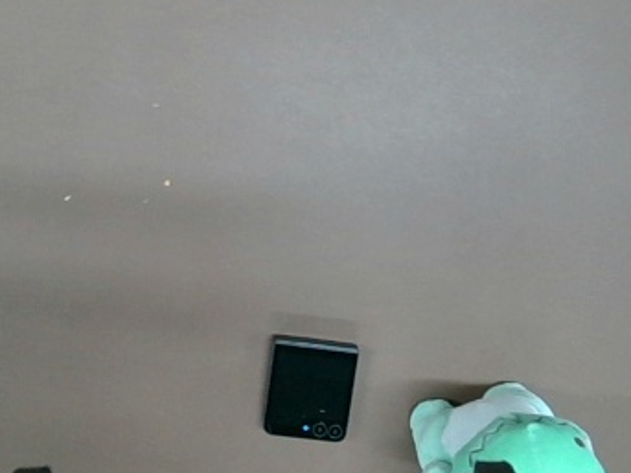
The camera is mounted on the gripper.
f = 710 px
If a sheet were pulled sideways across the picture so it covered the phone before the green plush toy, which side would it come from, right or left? left
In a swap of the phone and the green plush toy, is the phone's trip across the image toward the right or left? right
